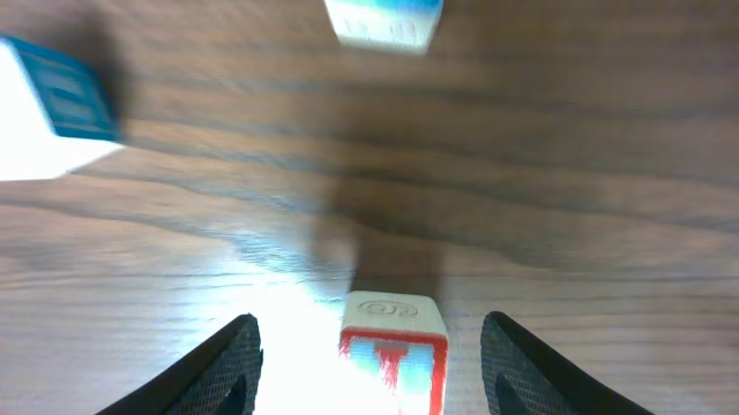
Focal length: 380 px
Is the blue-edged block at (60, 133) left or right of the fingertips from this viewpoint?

left

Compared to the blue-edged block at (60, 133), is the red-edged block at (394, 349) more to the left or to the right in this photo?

right

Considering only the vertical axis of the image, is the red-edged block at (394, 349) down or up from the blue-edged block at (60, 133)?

down

